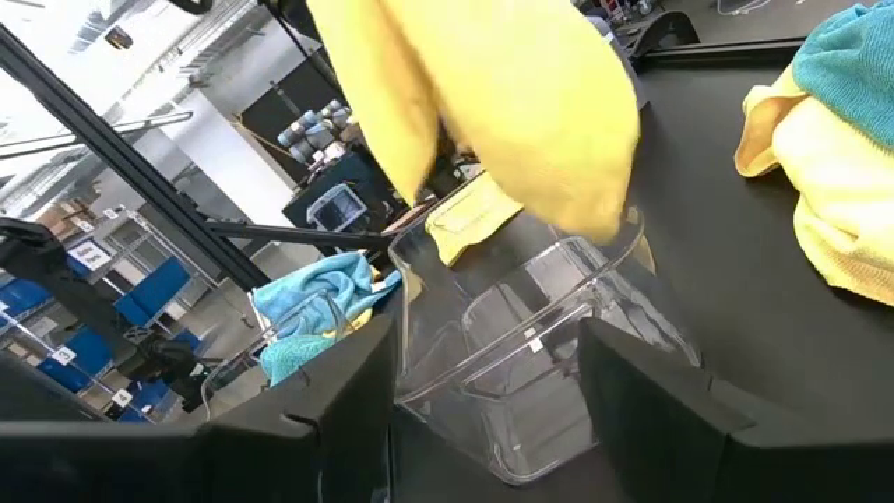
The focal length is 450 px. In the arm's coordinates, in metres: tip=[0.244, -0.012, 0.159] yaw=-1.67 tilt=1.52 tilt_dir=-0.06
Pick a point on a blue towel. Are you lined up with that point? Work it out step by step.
Blue towel: pixel (845, 55)
Going straight down, the gripper lands: below the picture
Error right in the picture ≈ 0.232 m
Error up in the picture ≈ 0.226 m
Picture right, in the arm's axes = (cos(yaw), sin(yaw)) = (cos(-1.67), sin(-1.67)) = (-0.099, -0.995)
Picture up, in the arm's axes = (-sin(yaw), cos(yaw)) = (0.995, -0.099)
Move = error right × picture right + error up × picture up = 0.232 × (-0.099, -0.995) + 0.226 × (0.995, -0.099) = (0.202, -0.253) m
Target = tip + move = (0.244, -0.012) + (0.202, -0.253) = (0.446, -0.265) m
Distance to move = √(0.202² + (-0.253)²) = 0.324 m
Lined up (within 0.02 m)? 0.324 ≥ 0.02, so no
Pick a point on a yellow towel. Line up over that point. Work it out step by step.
Yellow towel: pixel (799, 137)
Going straight down, the gripper lands: below the picture
Error right in the picture ≈ 0.184 m
Error up in the picture ≈ 0.213 m
Picture right, in the arm's axes = (cos(yaw), sin(yaw)) = (cos(-1.67), sin(-1.67)) = (-0.099, -0.995)
Picture up, in the arm's axes = (-sin(yaw), cos(yaw)) = (0.995, -0.099)
Move = error right × picture right + error up × picture up = 0.184 × (-0.099, -0.995) + 0.213 × (0.995, -0.099) = (0.194, -0.204) m
Target = tip + move = (0.244, -0.012) + (0.194, -0.204) = (0.438, -0.216) m
Distance to move = √(0.194² + (-0.204)²) = 0.282 m
Lined up already (within 0.02 m)? 0.282 ≥ 0.02, so no
